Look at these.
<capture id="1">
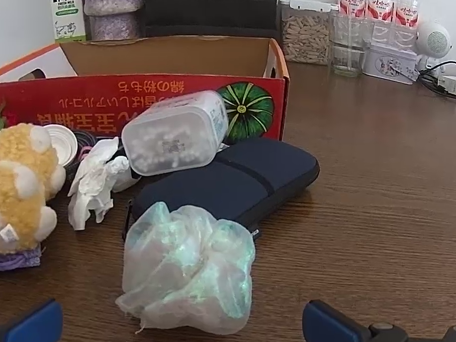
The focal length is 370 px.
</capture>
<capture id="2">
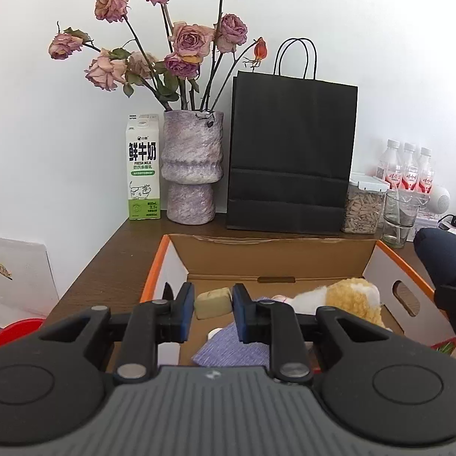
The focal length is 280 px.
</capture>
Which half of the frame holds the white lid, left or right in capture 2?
right

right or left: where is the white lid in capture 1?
left

